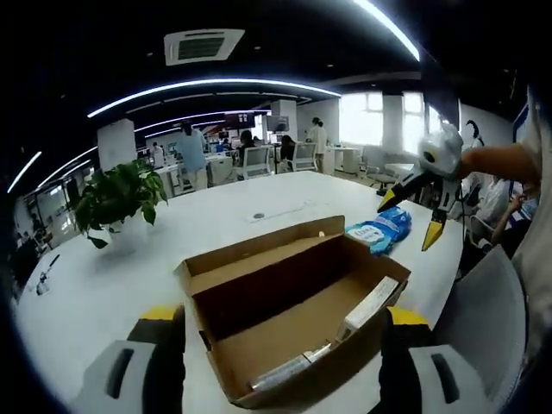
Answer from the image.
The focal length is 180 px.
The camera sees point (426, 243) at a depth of 20.5 cm.
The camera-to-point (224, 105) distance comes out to 509.6 cm.
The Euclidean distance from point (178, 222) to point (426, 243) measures 75.6 cm.
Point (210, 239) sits 51.0 cm from the camera.
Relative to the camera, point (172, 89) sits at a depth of 278.4 cm.
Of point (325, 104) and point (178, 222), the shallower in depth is point (178, 222).
